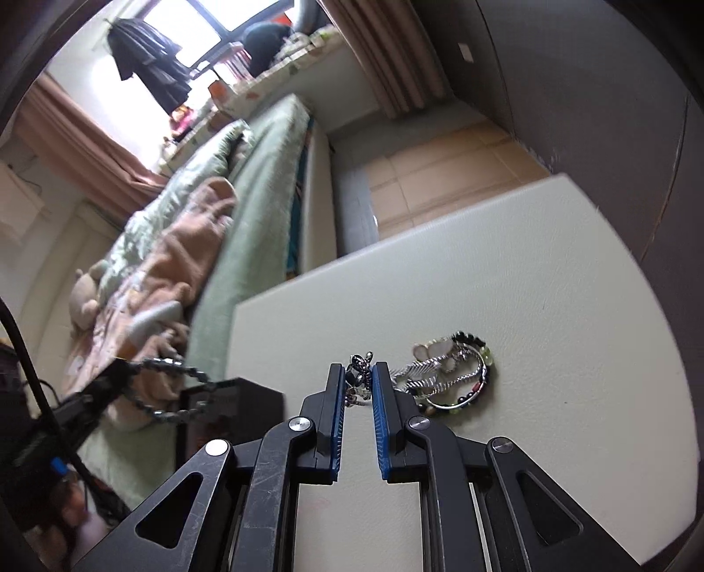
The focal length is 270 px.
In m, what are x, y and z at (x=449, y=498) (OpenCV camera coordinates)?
(0.021, 0.044, 0.047)

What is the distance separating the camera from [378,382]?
0.103m

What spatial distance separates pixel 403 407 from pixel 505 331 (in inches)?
5.10

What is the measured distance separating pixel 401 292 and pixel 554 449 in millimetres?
179

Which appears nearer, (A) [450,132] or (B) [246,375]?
(B) [246,375]

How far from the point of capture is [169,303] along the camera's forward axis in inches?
14.63

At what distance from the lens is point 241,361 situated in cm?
29.3

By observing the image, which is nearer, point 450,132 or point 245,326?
point 245,326

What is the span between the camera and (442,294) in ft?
0.711

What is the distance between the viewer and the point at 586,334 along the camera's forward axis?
0.460 ft

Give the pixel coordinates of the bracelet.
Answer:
(176, 386)

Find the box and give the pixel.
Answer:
[228,404]

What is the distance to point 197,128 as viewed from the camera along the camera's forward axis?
1262 millimetres

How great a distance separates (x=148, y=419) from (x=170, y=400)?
2.78 inches

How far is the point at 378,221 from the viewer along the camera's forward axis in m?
0.965

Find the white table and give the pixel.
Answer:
(505, 272)

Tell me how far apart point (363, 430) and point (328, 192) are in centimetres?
93.8

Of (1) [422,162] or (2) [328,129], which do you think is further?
(2) [328,129]

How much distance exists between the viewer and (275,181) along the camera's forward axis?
0.610 meters

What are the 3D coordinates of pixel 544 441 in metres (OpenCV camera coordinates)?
(0.122, 0.090, 0.127)
